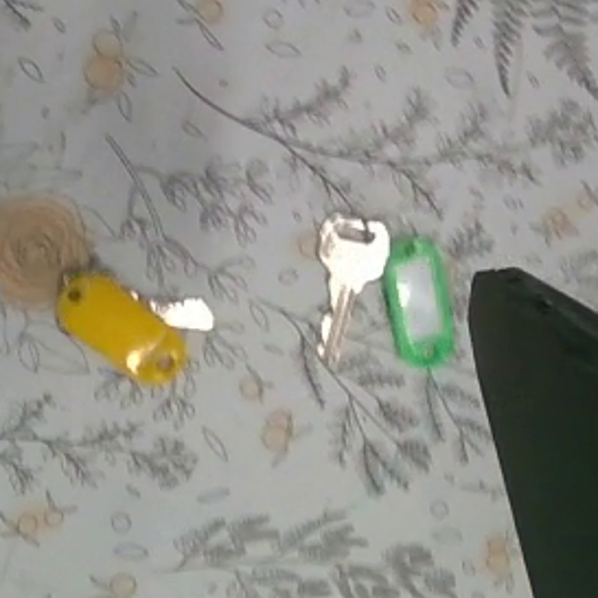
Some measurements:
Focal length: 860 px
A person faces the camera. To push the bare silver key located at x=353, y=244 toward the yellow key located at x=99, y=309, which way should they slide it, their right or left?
right
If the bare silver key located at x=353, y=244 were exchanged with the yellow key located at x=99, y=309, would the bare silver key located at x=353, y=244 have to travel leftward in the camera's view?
yes
